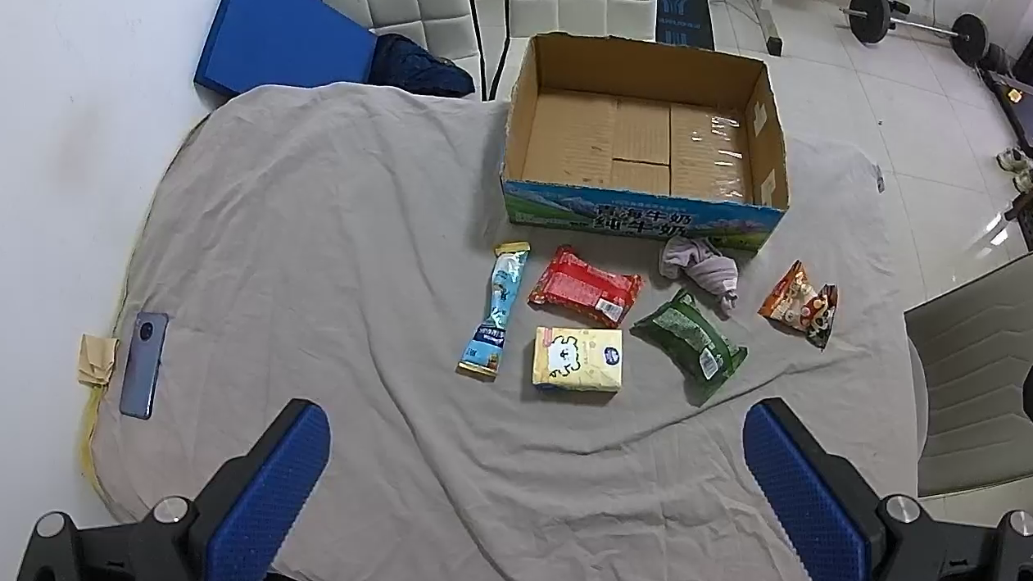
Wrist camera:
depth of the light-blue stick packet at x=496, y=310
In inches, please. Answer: Approximately 18.4 in
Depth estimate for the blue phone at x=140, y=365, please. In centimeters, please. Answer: Approximately 42.8 cm
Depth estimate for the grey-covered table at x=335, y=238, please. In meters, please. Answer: Approximately 0.511 m
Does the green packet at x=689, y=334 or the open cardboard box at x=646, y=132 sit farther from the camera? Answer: The open cardboard box
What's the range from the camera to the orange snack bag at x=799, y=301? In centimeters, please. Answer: Approximately 46.5 cm
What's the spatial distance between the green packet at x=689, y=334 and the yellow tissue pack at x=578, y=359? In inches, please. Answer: Approximately 4.3 in
